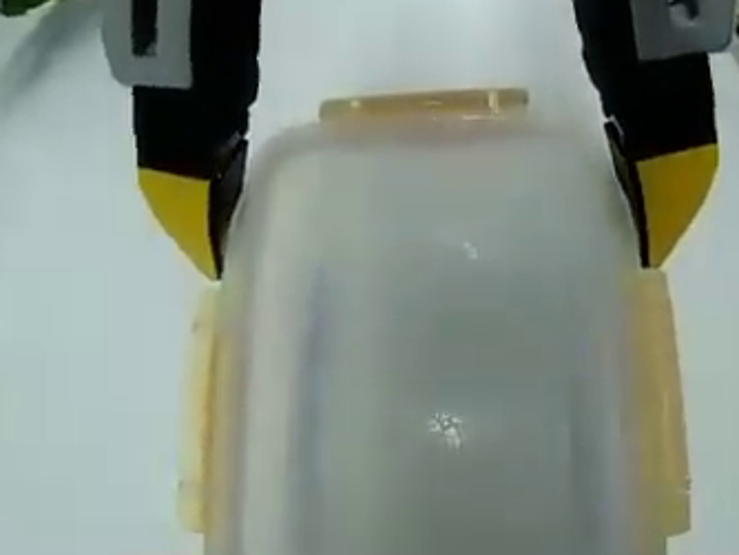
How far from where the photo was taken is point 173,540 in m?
0.17

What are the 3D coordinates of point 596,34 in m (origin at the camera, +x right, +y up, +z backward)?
(0.041, 0.050, -0.075)

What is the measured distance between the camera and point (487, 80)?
9.14 inches

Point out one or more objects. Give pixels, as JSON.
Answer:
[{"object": "clear plastic food container", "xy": [439, 432]}, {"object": "white table", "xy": [7, 365]}]

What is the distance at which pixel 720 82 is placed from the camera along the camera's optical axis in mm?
209

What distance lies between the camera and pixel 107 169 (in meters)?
0.28

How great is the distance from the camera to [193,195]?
0.368 ft

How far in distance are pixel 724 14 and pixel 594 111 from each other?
165 millimetres

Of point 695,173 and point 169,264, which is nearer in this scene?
point 695,173

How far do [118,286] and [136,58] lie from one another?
174mm

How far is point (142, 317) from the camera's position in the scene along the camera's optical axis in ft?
0.71

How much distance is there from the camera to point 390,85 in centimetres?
24.5

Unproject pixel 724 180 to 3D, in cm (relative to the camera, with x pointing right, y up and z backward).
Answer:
(17.2, 5.7, -18.2)

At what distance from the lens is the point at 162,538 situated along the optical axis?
0.17 metres

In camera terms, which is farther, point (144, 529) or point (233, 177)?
point (144, 529)

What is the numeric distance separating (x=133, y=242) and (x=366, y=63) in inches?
6.42

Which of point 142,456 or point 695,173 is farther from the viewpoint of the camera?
point 142,456

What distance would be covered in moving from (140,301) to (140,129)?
0.470ft
